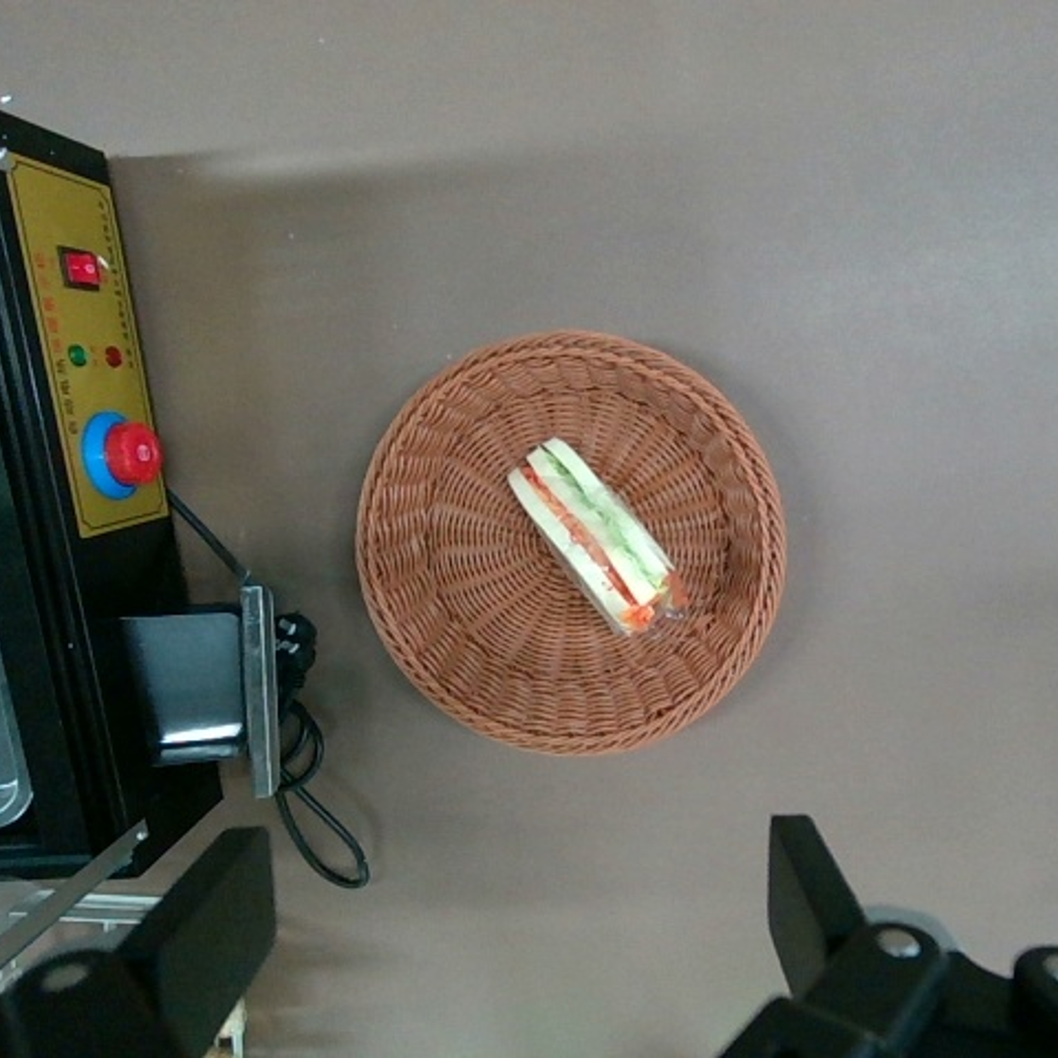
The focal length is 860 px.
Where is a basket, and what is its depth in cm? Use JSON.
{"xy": [441, 640], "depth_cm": 62.0}
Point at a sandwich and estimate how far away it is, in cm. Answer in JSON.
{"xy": [594, 536], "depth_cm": 53.4}
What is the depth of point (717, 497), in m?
0.606
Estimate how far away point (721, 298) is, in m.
0.598
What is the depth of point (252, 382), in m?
0.620
